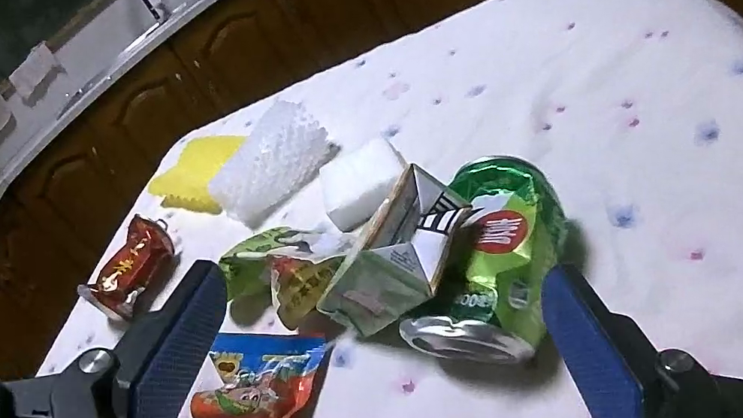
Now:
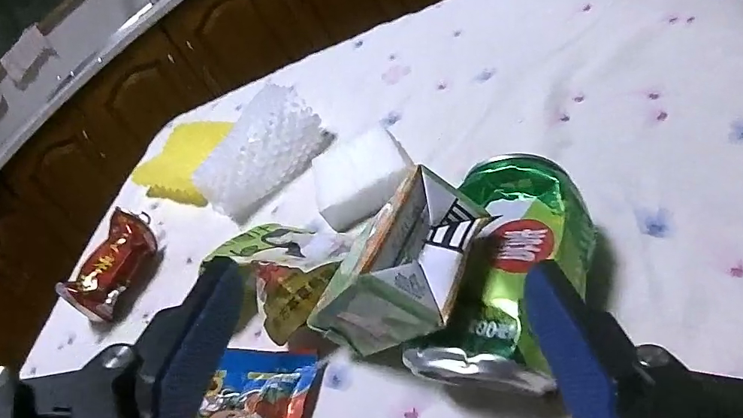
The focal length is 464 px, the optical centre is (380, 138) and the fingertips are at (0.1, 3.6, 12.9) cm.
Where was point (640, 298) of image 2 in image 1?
[609, 281]
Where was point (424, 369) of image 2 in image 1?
[417, 337]
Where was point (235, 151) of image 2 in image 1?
[249, 161]
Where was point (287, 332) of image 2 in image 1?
[298, 317]
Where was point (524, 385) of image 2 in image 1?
[502, 348]
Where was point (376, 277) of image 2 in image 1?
[375, 252]
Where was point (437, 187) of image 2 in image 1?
[427, 183]
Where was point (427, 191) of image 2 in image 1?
[418, 185]
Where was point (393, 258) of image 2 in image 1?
[389, 239]
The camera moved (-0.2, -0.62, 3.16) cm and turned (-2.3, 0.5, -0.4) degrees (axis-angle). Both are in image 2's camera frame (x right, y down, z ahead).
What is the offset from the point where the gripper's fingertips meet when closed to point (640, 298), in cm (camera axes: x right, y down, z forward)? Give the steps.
In image 1: (609, 281)
Lens distortion: too large to triangulate
Estimated depth ≈ 15.6 cm
Right of the camera ≈ 10.4 cm
Down from the camera ≈ 6.4 cm
Offset = (right, down, depth) - fingertips = (10.4, 6.4, 15.6) - (0.1, 3.6, 12.9) = (10.3, 2.8, 2.7) cm
Between the fingers? no
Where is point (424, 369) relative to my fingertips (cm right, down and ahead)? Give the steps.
In image 1: (417, 337)
Lens distortion: too large to triangulate
Estimated depth ≈ 14.1 cm
Right of the camera ≈ 1.5 cm
Down from the camera ≈ 7.7 cm
Offset = (right, down, depth) - fingertips = (1.5, 7.7, 14.1) - (0.1, 3.6, 12.9) = (1.4, 4.1, 1.2) cm
Between the fingers? no
